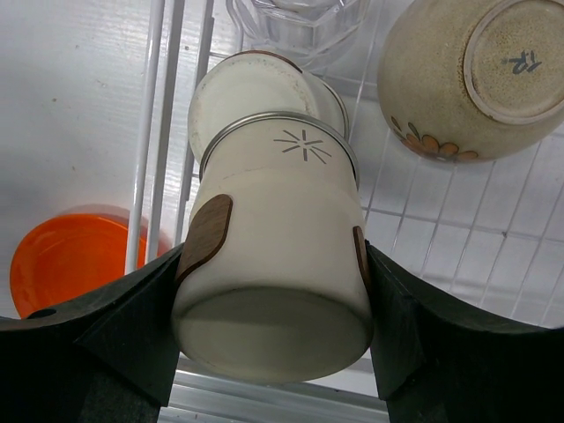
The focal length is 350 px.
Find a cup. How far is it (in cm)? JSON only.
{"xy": [270, 308], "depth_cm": 9.6}
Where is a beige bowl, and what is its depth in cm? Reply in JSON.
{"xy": [471, 70], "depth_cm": 16.9}
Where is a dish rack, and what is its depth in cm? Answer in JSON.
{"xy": [477, 229], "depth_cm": 29.8}
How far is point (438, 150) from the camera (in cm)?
20.9
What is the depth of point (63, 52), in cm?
27.3
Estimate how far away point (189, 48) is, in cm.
27.0
